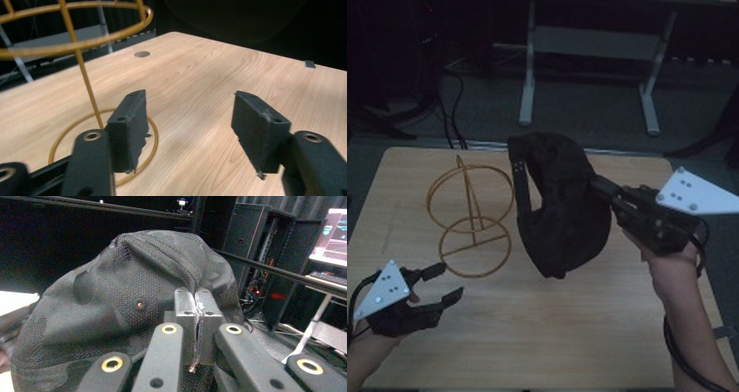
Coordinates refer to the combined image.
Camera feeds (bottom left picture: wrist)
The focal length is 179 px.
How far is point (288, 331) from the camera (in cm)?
186.5
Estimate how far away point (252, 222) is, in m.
1.35
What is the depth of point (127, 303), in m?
0.12
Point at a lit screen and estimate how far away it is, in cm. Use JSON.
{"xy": [335, 232], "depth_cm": 125.5}
